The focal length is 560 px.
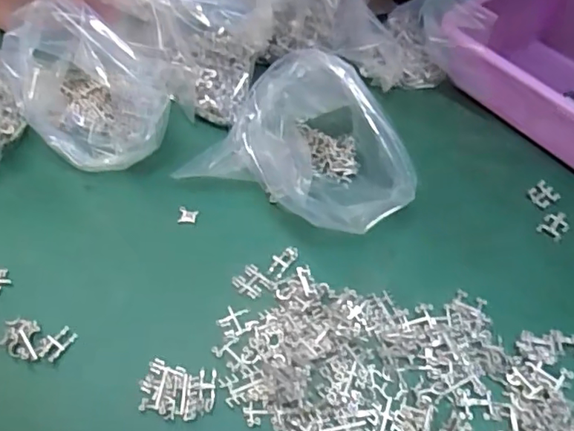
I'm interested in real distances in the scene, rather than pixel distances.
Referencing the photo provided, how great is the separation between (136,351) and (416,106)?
390 mm

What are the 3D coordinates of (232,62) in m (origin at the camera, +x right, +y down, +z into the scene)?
(-0.062, -0.174, 0.634)

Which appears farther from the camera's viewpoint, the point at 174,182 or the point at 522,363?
the point at 174,182

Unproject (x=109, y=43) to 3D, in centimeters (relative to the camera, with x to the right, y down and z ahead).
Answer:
(-16.1, -15.6, 50.2)

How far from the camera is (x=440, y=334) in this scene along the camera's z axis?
437 mm

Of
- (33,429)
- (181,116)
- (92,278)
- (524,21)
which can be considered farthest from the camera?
(524,21)

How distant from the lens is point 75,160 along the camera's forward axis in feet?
1.740

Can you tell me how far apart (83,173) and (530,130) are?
17.72 inches

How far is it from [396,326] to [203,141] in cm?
26.0

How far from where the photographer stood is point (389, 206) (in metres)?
0.476

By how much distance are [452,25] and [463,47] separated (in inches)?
1.82

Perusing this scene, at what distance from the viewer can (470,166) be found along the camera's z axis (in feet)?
1.869

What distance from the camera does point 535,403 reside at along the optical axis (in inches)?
15.92

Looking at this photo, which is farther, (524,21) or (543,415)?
(524,21)

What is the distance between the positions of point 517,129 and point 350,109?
180 mm

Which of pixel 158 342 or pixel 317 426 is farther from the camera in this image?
pixel 158 342

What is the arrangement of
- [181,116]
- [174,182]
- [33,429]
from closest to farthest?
[33,429]
[174,182]
[181,116]

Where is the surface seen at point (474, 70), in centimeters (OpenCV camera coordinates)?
(19.0, -14.8, 57.4)

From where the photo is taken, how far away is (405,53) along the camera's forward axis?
0.657 m

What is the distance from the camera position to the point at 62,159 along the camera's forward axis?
0.536 metres

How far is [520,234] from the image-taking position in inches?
20.52

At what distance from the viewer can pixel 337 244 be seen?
50.5cm

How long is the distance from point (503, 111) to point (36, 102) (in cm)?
46.3
